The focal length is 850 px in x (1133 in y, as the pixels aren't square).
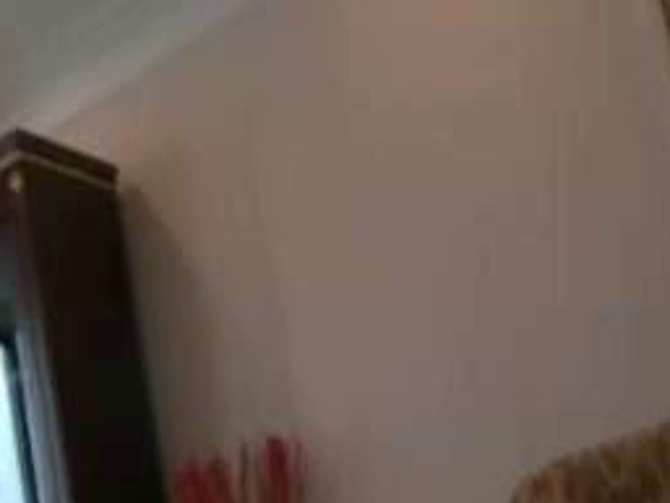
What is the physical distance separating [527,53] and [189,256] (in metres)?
1.199

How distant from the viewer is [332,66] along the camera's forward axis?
2.698 meters

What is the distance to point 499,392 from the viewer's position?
2.311 metres

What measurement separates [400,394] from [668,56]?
40.26 inches

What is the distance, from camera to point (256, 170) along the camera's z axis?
109.40 inches

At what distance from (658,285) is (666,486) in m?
0.492

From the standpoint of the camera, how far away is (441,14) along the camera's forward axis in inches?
100.10

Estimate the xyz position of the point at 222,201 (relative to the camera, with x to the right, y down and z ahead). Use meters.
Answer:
(-0.350, -0.116, 2.823)

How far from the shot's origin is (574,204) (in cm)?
228.5

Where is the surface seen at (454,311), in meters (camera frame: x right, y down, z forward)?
(0.347, 0.128, 2.403)

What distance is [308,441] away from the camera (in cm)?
256.3

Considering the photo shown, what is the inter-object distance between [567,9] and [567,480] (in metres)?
1.021

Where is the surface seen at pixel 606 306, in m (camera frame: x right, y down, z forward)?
(0.729, 0.108, 2.205)

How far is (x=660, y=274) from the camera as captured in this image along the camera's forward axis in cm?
215.0

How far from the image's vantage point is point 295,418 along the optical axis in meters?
2.597

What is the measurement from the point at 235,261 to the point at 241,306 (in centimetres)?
11.1

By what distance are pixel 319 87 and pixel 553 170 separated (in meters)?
0.786

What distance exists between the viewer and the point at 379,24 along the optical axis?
2637 millimetres

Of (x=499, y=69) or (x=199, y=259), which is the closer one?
(x=499, y=69)
